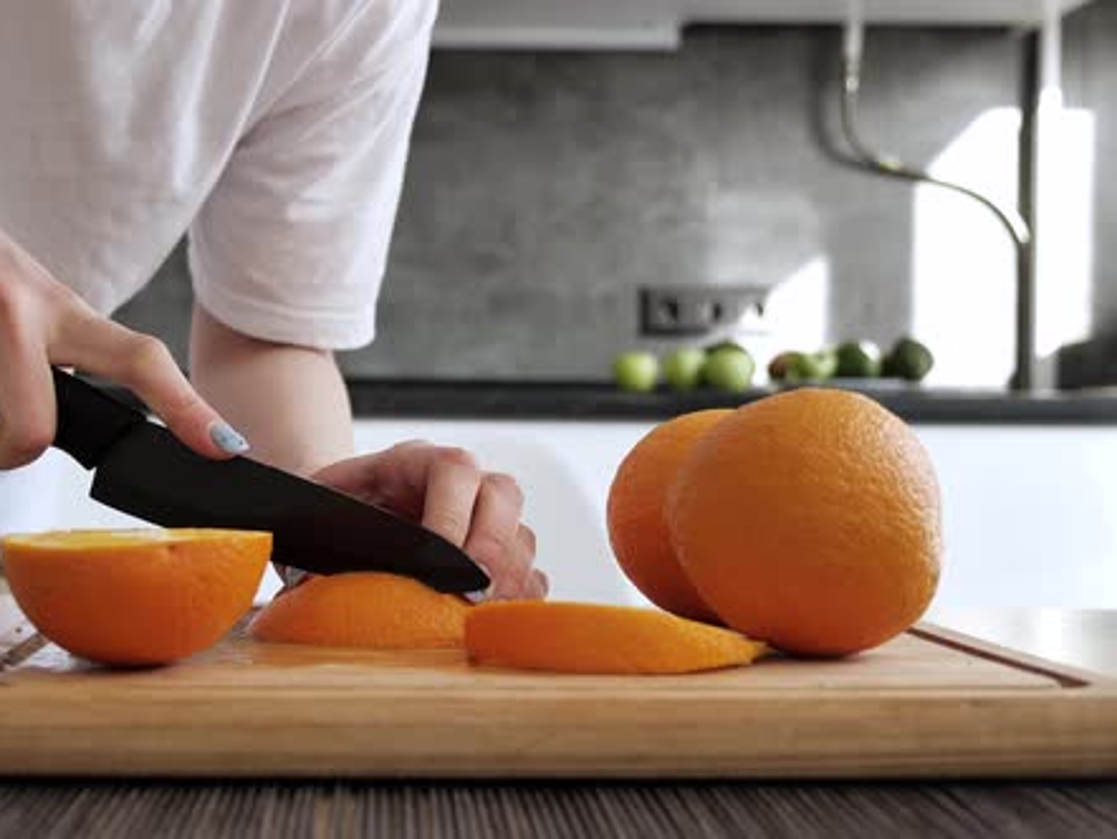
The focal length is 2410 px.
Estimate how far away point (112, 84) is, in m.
1.029
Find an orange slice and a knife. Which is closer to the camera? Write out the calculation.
Orange slice: at (600, 640), depth ≈ 67.8 cm
Knife: at (223, 491), depth ≈ 78.6 cm
Compare the depths: 67.8 < 78.6
Answer: orange slice
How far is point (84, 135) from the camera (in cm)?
104.5
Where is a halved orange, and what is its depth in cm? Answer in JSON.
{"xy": [135, 590], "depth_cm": 66.8}
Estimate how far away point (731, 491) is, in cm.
70.4
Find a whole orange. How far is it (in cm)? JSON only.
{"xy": [809, 521], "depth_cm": 69.1}
